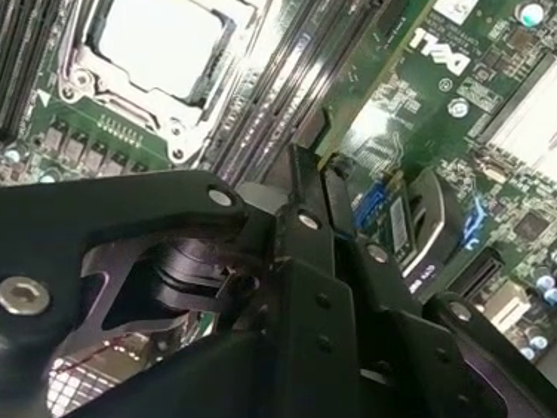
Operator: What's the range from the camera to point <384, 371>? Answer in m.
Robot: 0.097
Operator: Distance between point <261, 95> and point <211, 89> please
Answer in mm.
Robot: 22
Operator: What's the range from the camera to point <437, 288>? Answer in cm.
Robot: 28.5
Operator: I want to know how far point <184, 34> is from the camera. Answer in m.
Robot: 0.237
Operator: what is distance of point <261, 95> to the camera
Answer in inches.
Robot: 9.9
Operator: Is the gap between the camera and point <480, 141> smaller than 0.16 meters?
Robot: No
